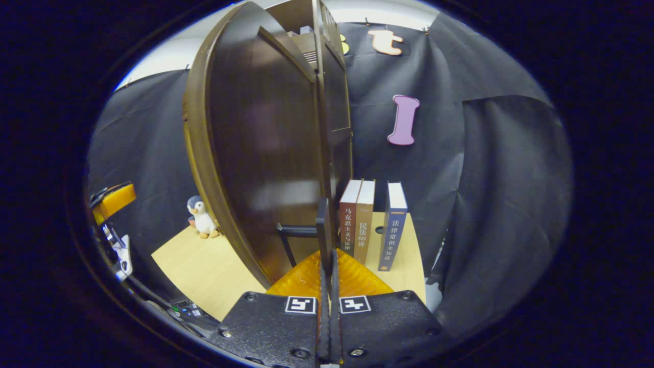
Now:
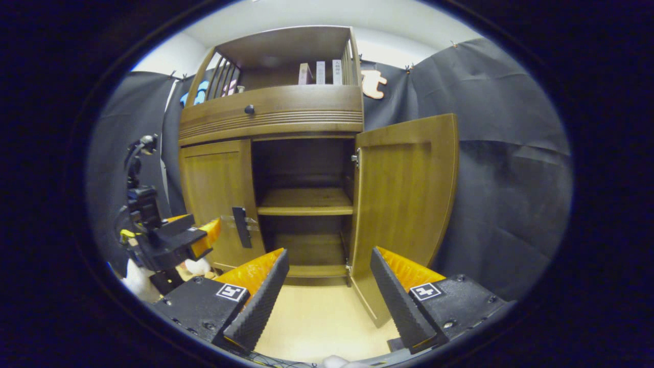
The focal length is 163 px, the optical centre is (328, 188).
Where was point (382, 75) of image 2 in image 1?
[396, 35]
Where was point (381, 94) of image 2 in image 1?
[398, 51]
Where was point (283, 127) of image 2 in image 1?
hidden
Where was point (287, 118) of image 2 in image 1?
hidden
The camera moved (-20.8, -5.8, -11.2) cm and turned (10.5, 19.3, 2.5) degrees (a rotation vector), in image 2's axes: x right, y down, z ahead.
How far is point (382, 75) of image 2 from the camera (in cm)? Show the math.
Same point in image 1: (396, 35)
Lens distortion: too large to triangulate
Depth ≈ 84.5 cm
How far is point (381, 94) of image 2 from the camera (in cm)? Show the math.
Same point in image 1: (398, 51)
Lens distortion: too large to triangulate
Depth ≈ 87.3 cm
